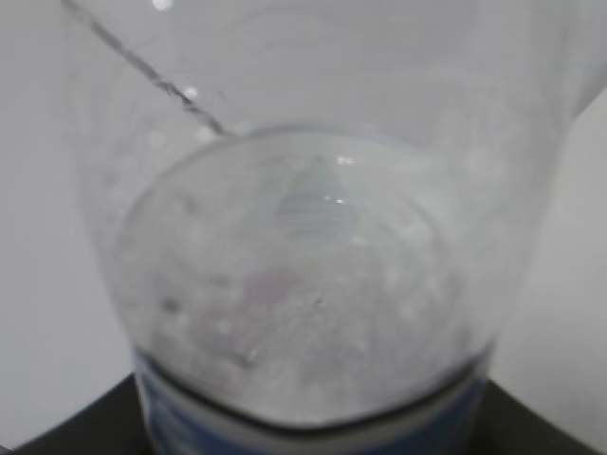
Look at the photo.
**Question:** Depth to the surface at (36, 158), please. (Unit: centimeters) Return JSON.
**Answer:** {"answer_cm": 36.7}

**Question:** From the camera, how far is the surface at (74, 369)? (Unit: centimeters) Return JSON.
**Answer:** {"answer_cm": 42.1}

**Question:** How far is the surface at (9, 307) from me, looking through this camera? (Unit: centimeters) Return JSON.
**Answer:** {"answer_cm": 40.0}

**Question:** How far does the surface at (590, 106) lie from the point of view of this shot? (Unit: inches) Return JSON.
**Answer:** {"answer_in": 15.3}

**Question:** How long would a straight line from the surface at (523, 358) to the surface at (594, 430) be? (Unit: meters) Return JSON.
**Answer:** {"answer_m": 0.060}

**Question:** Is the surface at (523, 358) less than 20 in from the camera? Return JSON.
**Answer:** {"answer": true}

